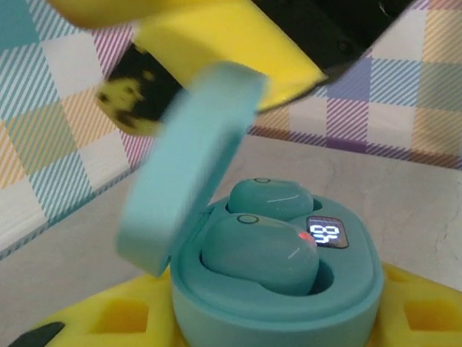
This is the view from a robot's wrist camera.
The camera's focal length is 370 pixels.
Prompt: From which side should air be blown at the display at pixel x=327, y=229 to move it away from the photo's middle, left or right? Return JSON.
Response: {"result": "left"}

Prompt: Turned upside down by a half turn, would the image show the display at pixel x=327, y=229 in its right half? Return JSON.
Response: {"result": "no"}

